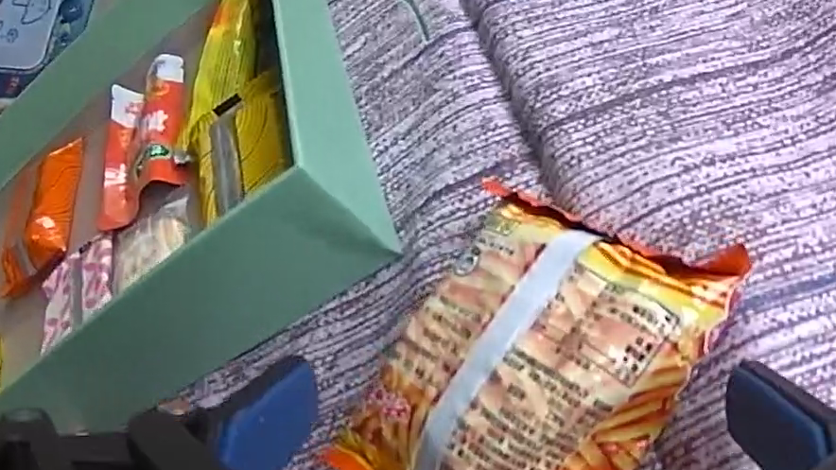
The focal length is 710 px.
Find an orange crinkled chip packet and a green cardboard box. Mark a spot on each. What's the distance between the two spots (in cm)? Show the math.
Orange crinkled chip packet: pixel (540, 379), depth ≈ 16.0 cm
Green cardboard box: pixel (341, 181), depth ≈ 22.2 cm
Gap in the image plane ≈ 7.8 cm
Depth gap = 22.2 - 16.0 = 6.2 cm
Distance = sqrt(gap in the image plane^2 + depth gap^2) = sqrt(7.8^2 + 6.2^2) = 10.0 cm
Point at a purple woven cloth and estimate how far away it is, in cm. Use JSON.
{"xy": [776, 67], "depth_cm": 23.2}
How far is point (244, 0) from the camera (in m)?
0.33
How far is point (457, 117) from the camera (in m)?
0.26
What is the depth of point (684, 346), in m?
0.16
